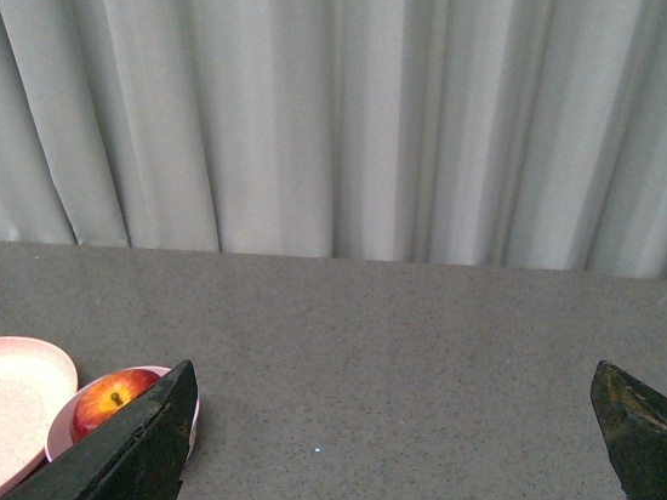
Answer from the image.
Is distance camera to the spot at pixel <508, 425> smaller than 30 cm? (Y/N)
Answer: N
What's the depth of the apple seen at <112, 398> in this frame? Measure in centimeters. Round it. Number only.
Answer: 39
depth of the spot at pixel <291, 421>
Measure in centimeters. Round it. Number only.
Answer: 46
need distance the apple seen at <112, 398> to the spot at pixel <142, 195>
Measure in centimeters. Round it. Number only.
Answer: 41
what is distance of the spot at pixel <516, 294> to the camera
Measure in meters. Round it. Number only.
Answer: 0.65
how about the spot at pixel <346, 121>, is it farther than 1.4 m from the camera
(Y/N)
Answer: N
